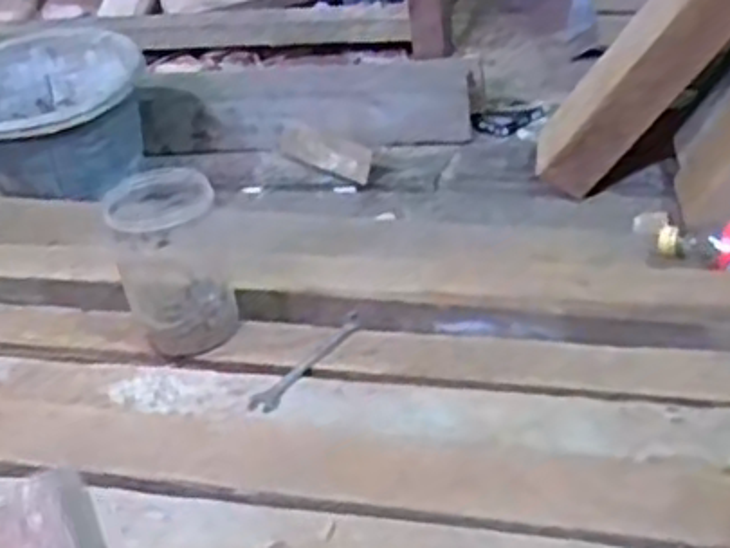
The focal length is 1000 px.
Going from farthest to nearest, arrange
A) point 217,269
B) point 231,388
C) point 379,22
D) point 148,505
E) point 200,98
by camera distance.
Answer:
point 379,22 > point 200,98 > point 217,269 > point 231,388 > point 148,505

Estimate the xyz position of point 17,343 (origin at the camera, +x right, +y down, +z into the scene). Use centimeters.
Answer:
(-35.5, 7.1, 103.0)

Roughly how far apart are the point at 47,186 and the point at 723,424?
1.01 meters

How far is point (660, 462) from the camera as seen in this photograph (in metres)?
0.77

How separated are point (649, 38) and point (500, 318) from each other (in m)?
0.46

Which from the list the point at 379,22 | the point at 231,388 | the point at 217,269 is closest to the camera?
the point at 231,388

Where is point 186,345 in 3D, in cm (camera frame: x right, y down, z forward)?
(-17.0, 6.8, 96.0)

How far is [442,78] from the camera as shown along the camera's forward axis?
1555 mm

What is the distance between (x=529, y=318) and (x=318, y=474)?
11.38 inches

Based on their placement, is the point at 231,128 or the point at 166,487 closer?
the point at 166,487

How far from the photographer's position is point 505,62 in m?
1.86

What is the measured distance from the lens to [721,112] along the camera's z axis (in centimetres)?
121.2

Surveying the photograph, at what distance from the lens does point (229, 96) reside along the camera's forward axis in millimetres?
1605

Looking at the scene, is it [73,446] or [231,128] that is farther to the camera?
[231,128]

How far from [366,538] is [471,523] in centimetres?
7.9

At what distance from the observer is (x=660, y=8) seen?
4.044 feet

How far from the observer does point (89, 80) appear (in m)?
1.57

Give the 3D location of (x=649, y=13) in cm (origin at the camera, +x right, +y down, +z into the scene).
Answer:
(36.1, -33.0, 126.2)

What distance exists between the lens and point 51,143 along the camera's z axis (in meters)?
1.41

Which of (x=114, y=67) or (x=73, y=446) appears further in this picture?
(x=114, y=67)

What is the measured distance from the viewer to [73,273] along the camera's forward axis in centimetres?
121.6

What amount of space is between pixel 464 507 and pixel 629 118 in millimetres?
698

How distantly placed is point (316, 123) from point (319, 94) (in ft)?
0.15
